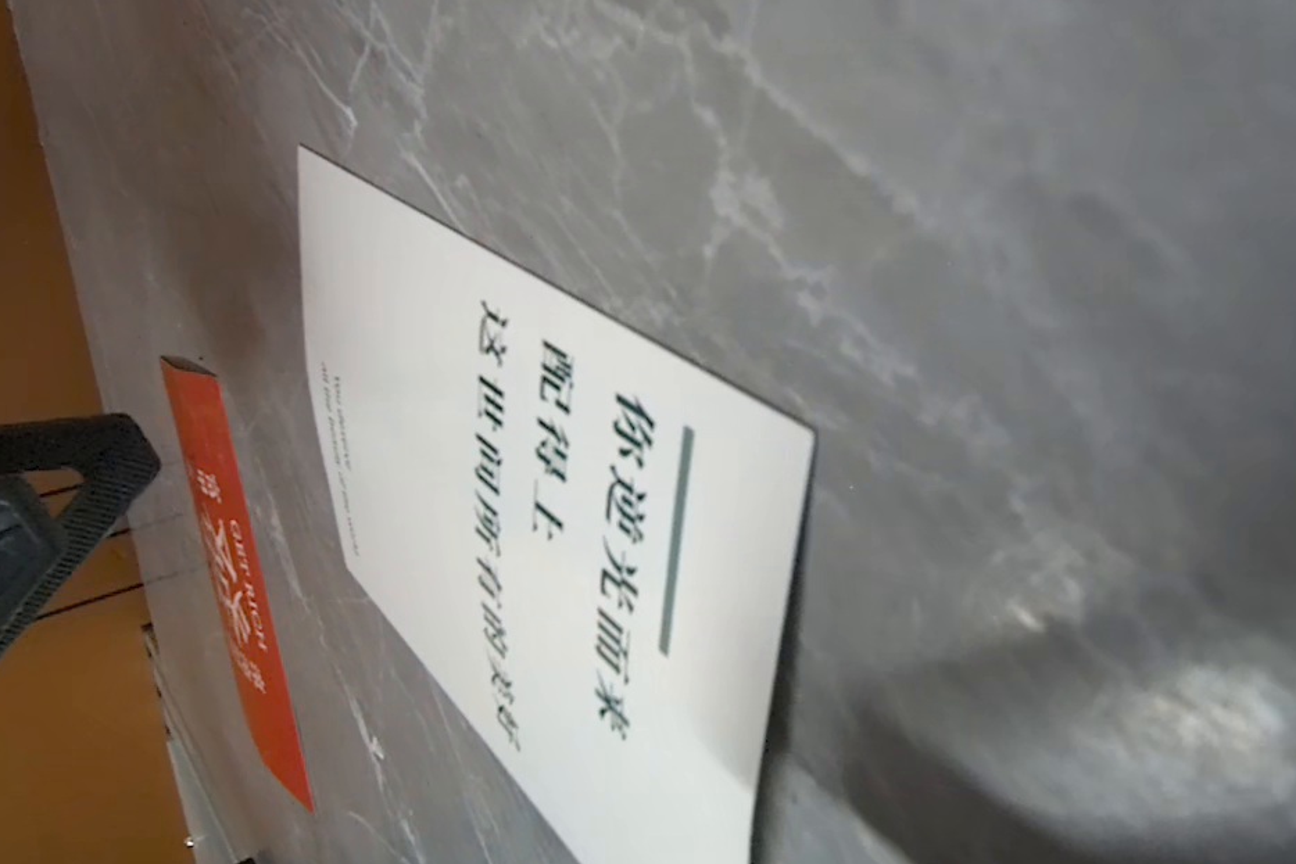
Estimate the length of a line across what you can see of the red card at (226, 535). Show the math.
Actual size ≈ 14.7 cm
Edge pixels: (188, 362), (283, 785)
Size in pixels = √((283 - 188)² + (785 - 362)²) = 434 px
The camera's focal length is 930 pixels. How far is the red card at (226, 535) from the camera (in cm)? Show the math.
Distance = focal length × actual size / size in pixels = 930 × 14.7 / 434 = 31.5 cm
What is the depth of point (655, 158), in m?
0.102
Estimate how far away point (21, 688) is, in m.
0.577
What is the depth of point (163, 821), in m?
0.662
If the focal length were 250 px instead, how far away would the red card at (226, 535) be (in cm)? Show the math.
Distance = focal length × actual size / size in pixels = 250 × 14.7 / 434 = 8.5 cm
